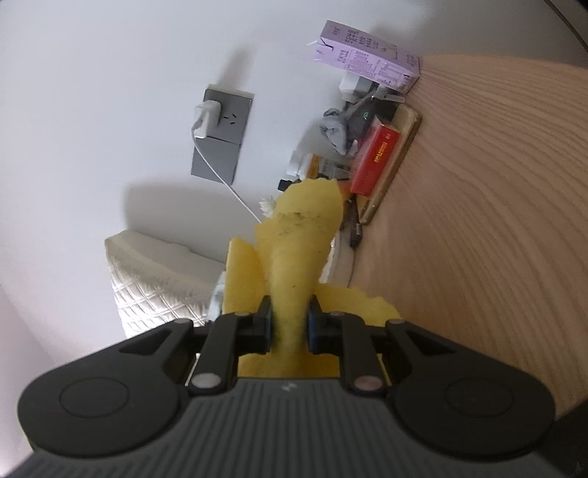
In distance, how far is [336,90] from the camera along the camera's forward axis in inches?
15.00

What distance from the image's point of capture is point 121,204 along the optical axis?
56.6cm

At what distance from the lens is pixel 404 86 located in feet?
0.846

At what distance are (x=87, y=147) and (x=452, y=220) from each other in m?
0.689

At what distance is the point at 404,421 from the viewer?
4.2cm

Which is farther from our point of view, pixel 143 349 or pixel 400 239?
pixel 400 239

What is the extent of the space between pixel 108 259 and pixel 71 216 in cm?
24.4

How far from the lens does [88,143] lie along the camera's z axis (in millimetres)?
481

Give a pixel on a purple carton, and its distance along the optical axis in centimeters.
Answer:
(368, 59), 24.0 centimeters

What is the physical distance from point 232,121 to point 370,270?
0.336 m

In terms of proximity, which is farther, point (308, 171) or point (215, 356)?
point (308, 171)

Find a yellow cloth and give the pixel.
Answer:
(294,257)

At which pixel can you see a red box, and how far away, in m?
(379, 158), 0.264 m

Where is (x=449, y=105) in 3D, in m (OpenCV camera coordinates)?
(0.128, -0.105, 0.170)

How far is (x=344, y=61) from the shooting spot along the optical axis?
255mm

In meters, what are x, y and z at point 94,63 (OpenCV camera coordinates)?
(-0.390, -0.356, 0.366)

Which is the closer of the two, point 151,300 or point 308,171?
point 308,171

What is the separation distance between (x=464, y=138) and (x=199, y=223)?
51.8 centimetres

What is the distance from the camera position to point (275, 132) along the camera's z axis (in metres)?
0.436

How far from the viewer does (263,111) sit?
0.417 meters
